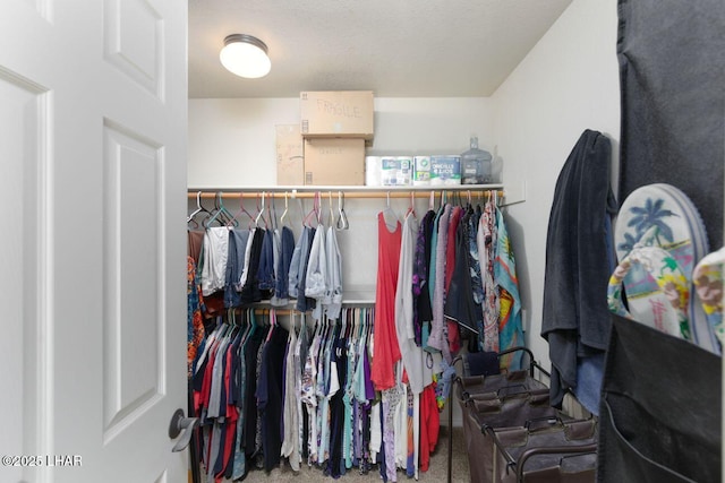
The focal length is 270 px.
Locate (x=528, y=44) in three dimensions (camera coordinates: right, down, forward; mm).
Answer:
(891, -1058, 1465)

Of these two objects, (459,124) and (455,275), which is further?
(459,124)

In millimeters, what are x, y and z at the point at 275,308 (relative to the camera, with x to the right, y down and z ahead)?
(-598, 461, 1885)

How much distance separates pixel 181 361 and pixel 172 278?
9.9 inches

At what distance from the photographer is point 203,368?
160cm

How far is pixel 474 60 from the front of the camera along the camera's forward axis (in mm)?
1602

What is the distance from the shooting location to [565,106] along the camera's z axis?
48.1 inches

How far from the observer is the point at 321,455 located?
1.63m

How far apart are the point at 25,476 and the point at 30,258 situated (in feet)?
1.06

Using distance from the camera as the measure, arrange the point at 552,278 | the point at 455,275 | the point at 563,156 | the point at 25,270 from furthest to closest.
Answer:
1. the point at 455,275
2. the point at 563,156
3. the point at 552,278
4. the point at 25,270

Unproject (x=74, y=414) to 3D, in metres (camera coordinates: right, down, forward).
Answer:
(-0.50, 0.30, 0.47)

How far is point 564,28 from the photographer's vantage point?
1232mm

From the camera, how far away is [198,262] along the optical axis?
5.40 feet

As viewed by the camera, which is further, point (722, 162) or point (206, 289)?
point (206, 289)

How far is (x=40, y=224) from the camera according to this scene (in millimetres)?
439

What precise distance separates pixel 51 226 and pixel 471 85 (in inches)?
85.2

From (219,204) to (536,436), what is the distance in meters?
2.04

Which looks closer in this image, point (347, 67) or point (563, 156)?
point (563, 156)

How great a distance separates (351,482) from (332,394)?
55cm

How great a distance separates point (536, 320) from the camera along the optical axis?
1.45m

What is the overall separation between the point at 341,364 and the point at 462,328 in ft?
2.45

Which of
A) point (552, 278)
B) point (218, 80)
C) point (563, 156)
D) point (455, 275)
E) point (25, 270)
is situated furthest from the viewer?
point (218, 80)

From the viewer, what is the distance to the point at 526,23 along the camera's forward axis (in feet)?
4.32
